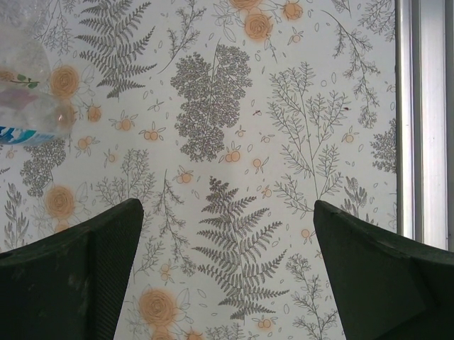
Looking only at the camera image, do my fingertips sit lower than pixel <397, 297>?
no
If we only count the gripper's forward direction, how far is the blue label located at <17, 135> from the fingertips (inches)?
5.1 inches
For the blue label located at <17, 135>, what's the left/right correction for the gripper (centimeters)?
22.0 centimeters left
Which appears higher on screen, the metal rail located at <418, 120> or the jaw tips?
the metal rail located at <418, 120>
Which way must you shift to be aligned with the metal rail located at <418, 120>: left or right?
right
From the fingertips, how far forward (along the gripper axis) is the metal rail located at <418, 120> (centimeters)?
13.3 centimeters
